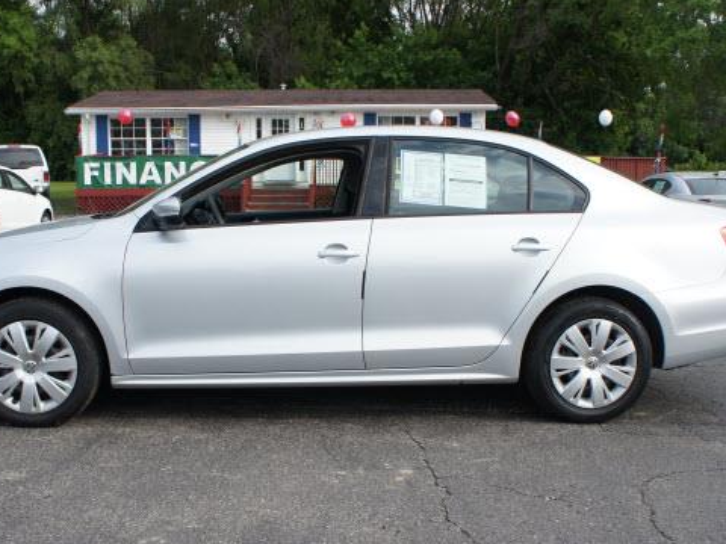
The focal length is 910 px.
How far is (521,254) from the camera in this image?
5.04 meters

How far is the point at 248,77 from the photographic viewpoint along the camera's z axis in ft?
157

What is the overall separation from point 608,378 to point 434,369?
0.98 metres

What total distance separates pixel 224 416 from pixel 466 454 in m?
1.50

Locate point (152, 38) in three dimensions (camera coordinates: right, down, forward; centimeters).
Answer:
(-1152, -1274, 4999)

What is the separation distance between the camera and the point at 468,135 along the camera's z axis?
5315 mm

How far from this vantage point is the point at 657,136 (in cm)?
4850

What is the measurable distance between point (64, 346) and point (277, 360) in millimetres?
1167

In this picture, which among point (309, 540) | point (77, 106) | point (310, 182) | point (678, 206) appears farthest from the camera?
point (77, 106)

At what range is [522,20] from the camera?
41.5 m

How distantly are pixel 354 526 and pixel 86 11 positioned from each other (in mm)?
47539

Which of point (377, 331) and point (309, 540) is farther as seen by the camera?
point (377, 331)

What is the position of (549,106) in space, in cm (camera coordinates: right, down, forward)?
(854, -757, 4228)

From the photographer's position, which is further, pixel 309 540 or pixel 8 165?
pixel 8 165

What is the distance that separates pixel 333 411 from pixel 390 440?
643mm

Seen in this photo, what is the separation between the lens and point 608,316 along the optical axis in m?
5.09

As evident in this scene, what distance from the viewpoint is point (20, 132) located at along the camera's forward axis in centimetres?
4852

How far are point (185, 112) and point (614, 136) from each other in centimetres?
2179

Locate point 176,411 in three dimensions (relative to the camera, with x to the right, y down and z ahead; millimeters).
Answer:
(-1118, 837, 5414)

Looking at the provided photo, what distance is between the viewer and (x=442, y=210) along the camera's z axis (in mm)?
5136

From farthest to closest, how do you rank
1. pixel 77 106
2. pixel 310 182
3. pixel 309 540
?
pixel 77 106 > pixel 310 182 > pixel 309 540

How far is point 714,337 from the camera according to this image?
5.25m

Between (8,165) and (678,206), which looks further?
(8,165)
